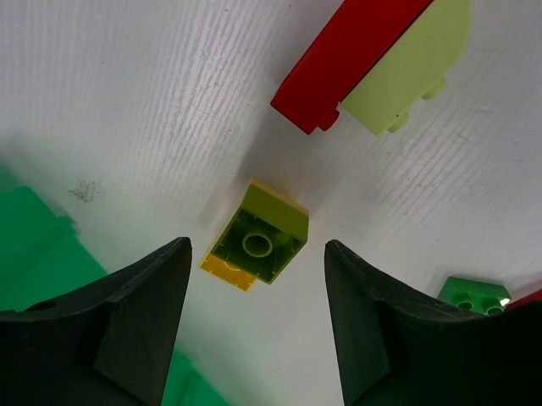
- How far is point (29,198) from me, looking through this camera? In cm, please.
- 19.3 centimeters.
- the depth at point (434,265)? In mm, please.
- 184 millimeters.
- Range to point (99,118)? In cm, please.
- 16.6 centimeters.
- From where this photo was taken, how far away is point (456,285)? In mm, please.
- 183 millimeters.
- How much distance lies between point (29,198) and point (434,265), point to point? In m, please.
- 0.237 meters.
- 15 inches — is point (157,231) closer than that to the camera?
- Yes.
